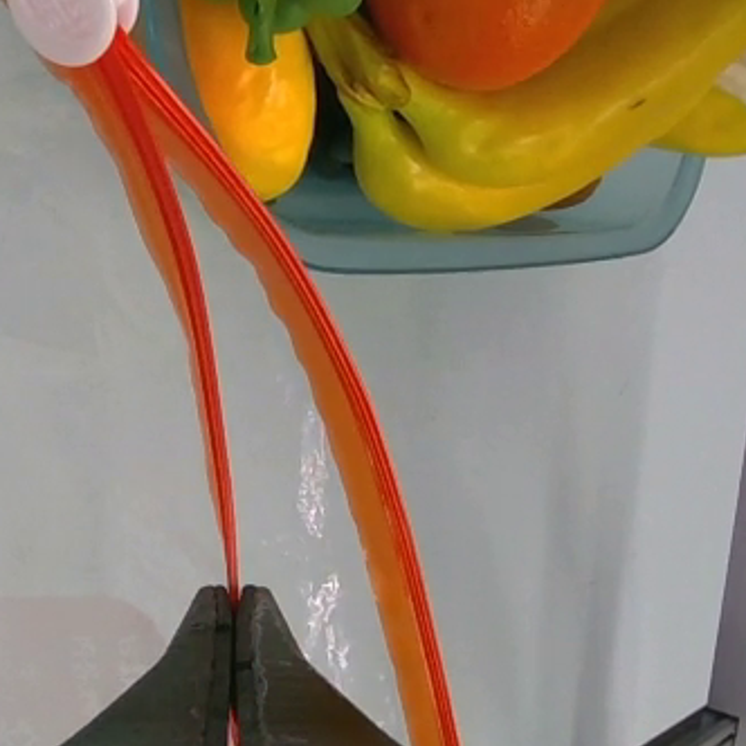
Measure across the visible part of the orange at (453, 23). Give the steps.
True size ≈ 6.6 cm
Opposite edges: (374, 23), (589, 23)
Size in the image = 589 − 374 = 215 px
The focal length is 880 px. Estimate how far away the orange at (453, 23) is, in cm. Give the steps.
Depth = focal length × true size ÷ size in the image = 880 × 6.6 ÷ 215 = 27.0 cm
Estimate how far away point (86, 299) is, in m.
0.312
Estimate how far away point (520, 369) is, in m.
0.509
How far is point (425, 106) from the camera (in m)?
0.296
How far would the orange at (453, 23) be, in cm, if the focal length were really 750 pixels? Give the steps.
Depth = focal length × true size ÷ size in the image = 750 × 6.6 ÷ 215 = 23.0 cm
